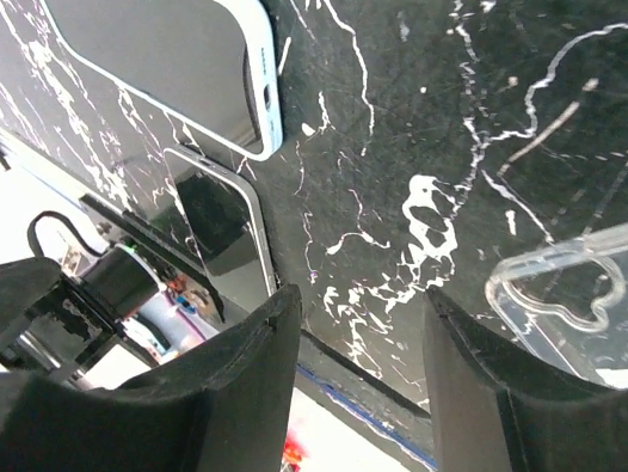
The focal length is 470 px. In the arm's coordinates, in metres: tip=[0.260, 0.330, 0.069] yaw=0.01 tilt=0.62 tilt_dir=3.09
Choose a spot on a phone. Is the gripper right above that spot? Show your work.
Phone: pixel (182, 37)
Going straight down, the gripper lands at: (440, 203)
Offset right in the picture ≈ -0.114 m
Offset up in the picture ≈ 0.040 m
Picture right, in the arm's axes = (cos(yaw), sin(yaw)) = (cos(0.01), sin(0.01)) = (1.000, 0.010)
Picture up, in the arm's axes = (-sin(yaw), cos(yaw)) = (-0.010, 1.000)
Move = offset right × picture right + offset up × picture up = -0.114 × (1.000, 0.010) + 0.040 × (-0.010, 1.000) = (-0.114, 0.039) m
Target = tip + move = (0.260, 0.330) + (-0.114, 0.039) = (0.146, 0.369) m
Distance to move = √((-0.114)² + 0.039²) = 0.120 m
Lined up (within 0.02 m)? 0.120 ≥ 0.02, so no
